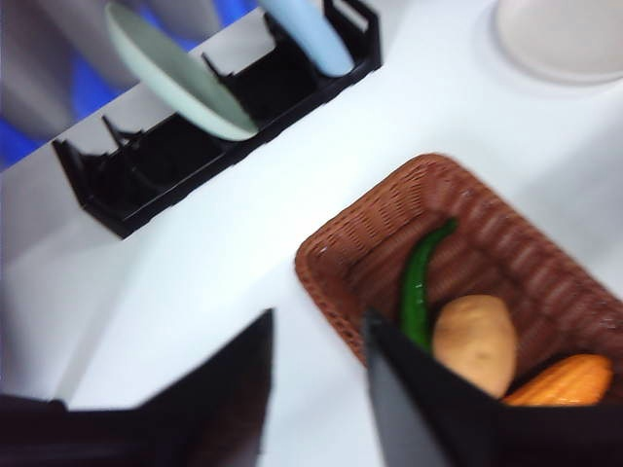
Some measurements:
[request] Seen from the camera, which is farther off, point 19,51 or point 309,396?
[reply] Farther: point 19,51
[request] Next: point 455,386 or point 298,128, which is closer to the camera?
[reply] Closer: point 455,386
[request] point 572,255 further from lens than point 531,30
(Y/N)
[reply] N
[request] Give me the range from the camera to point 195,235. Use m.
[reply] It's 0.549 m away.
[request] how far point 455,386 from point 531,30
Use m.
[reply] Around 0.652 m, point to point.
